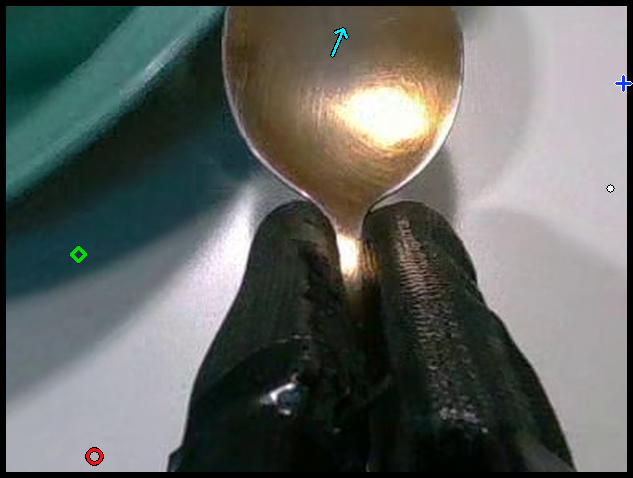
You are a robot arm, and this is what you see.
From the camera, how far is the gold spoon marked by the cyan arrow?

110 millimetres

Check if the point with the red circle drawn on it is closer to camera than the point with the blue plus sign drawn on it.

yes

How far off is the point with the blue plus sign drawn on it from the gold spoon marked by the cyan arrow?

62 millimetres

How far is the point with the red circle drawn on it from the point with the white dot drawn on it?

102 millimetres

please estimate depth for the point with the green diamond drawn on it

122 millimetres

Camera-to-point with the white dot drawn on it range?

123 millimetres

